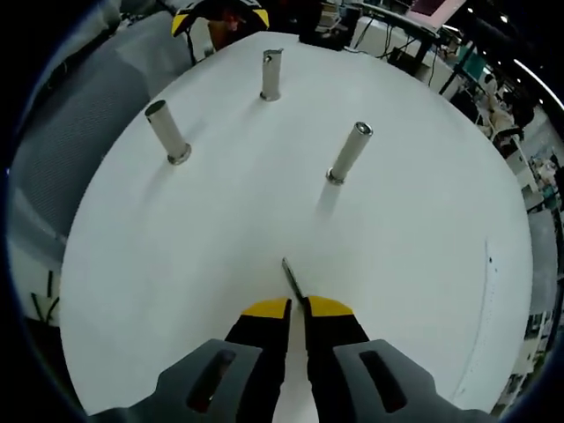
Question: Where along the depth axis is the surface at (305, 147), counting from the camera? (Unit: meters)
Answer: 0.175 meters

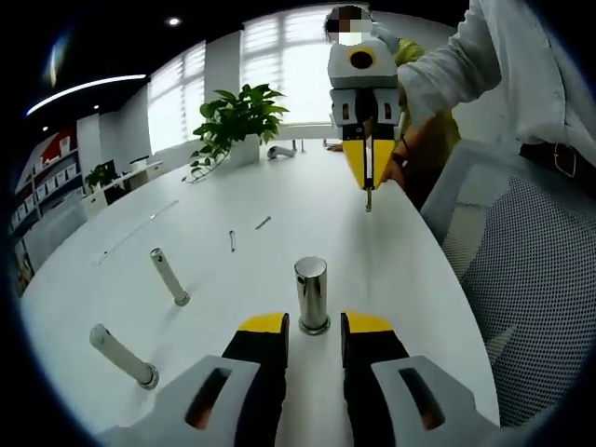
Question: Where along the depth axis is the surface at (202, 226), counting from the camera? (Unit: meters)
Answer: 0.302 meters

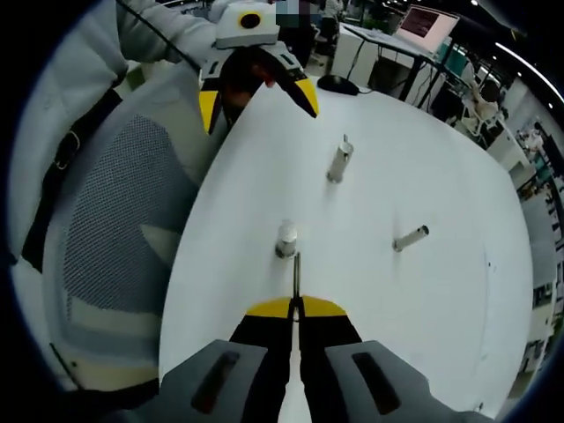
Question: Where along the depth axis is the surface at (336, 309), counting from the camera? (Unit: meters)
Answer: 0.089 meters

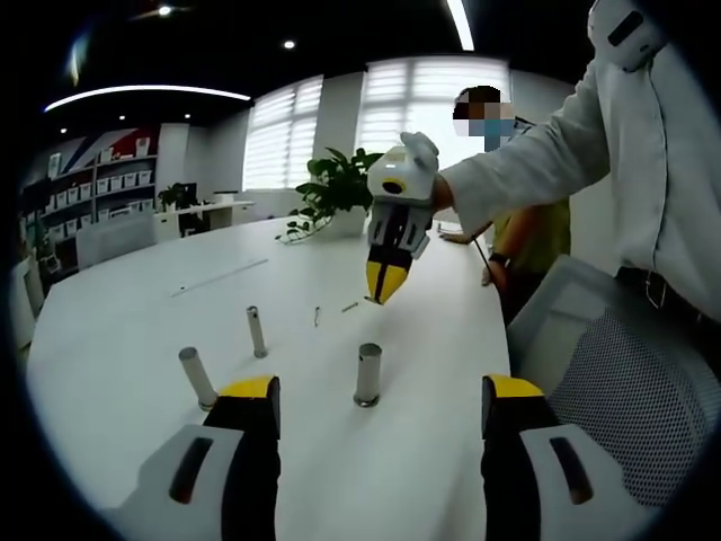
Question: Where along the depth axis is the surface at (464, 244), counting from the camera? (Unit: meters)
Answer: 1.042 meters

